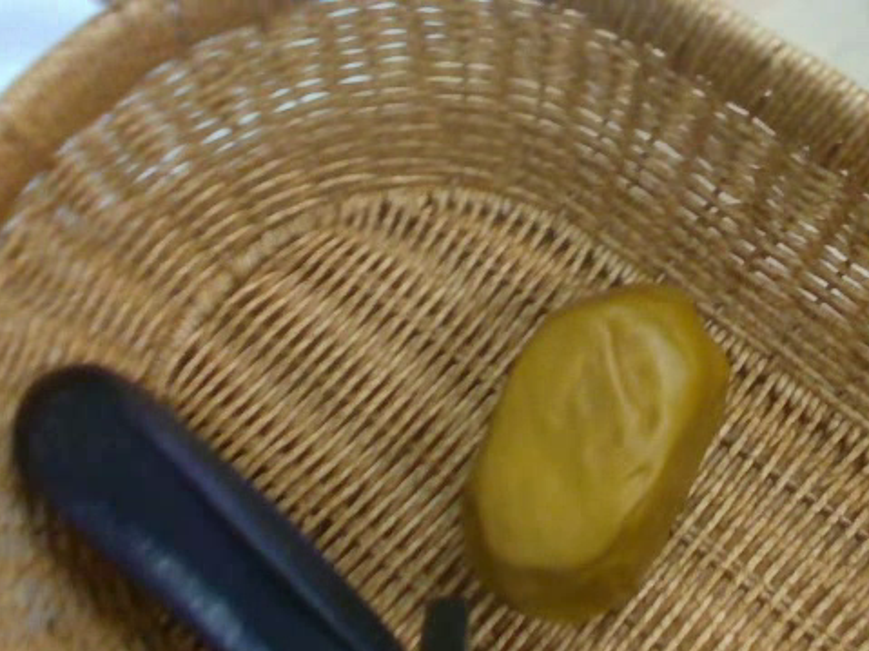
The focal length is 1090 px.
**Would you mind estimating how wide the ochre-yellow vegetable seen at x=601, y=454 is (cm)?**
approximately 5.4 cm

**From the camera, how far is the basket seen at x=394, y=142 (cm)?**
approximately 34.3 cm

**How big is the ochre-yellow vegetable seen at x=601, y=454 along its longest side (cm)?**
approximately 9.1 cm

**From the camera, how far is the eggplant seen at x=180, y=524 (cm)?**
approximately 28.8 cm

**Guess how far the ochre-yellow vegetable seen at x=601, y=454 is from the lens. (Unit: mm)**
approximately 264 mm

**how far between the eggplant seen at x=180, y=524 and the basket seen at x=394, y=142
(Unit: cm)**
approximately 13.7 cm

